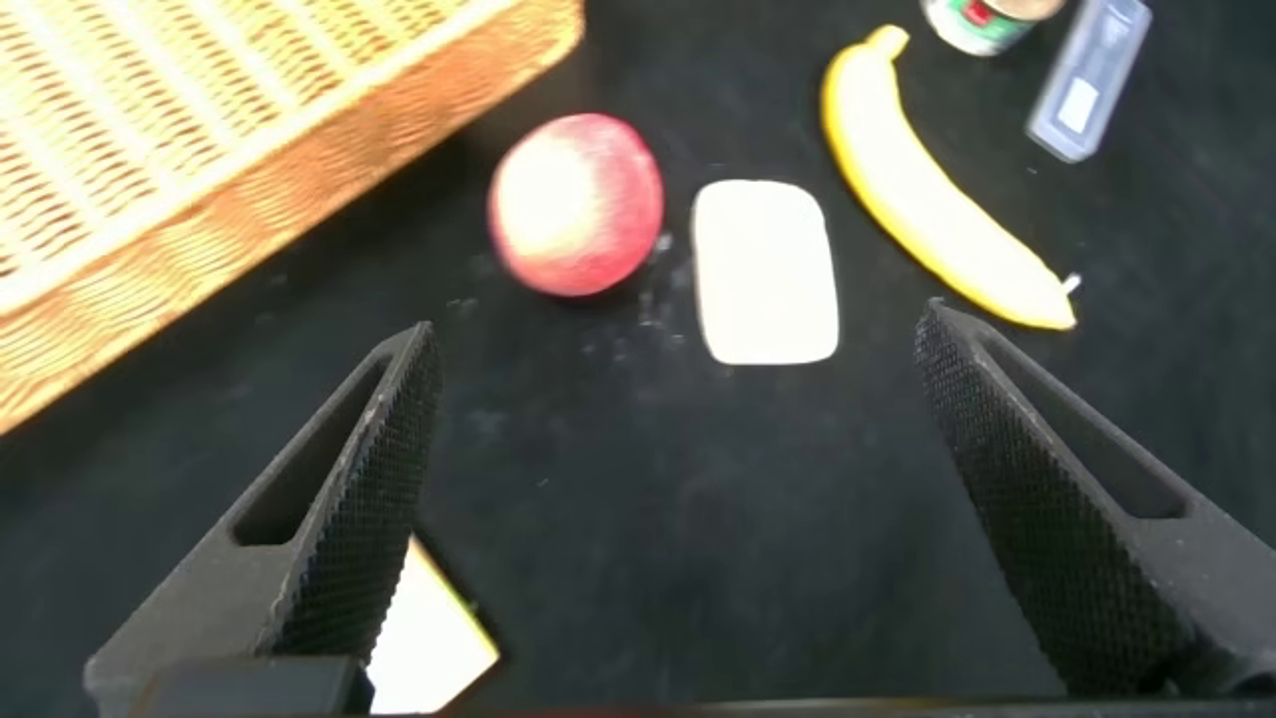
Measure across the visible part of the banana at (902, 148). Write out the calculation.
Actual size: about 15.5 cm
Opposite edges: (843, 53), (1008, 317)
Size in pixels = sqrt((1008 - 843)^2 + (317 - 53)^2) = 311 px
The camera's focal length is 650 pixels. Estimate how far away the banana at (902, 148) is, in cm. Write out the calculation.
Distance = focal length * actual size / size in pixels = 650 * 15.5 / 311 = 32.4 cm
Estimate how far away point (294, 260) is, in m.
0.273
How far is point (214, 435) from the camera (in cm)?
25.3
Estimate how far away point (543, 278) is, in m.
0.260
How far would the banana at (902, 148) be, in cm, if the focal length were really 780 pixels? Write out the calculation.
Distance = focal length * actual size / size in pixels = 780 * 15.5 / 311 = 38.9 cm
